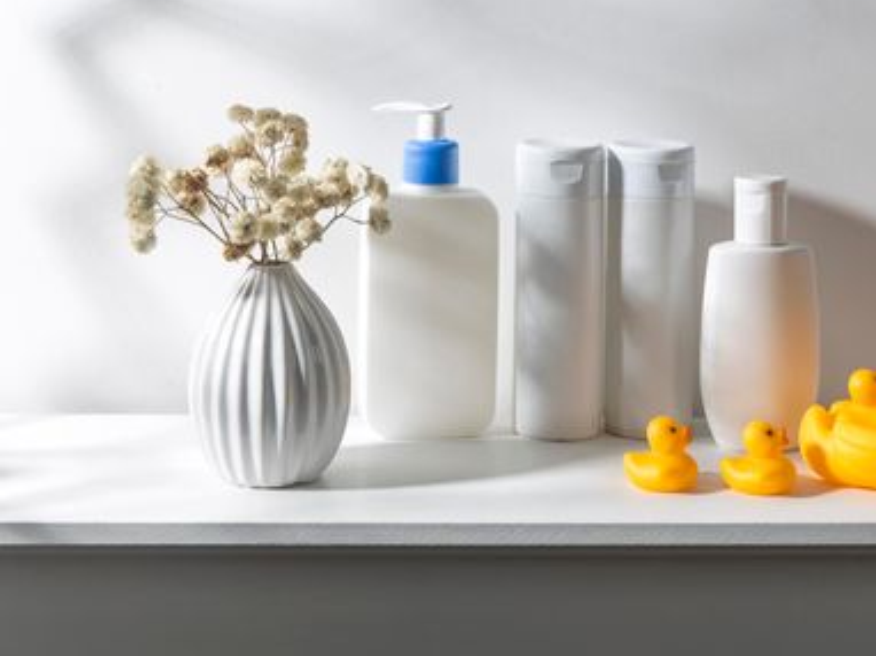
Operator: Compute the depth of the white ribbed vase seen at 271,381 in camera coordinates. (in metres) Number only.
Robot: 1.37
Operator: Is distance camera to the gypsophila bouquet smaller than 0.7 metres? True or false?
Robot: false
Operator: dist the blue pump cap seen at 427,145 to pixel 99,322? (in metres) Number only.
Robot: 0.26
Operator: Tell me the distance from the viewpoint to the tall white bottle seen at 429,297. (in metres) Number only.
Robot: 1.47
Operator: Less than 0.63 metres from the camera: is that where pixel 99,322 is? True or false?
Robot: false
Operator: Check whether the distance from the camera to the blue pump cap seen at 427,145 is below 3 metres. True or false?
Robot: true
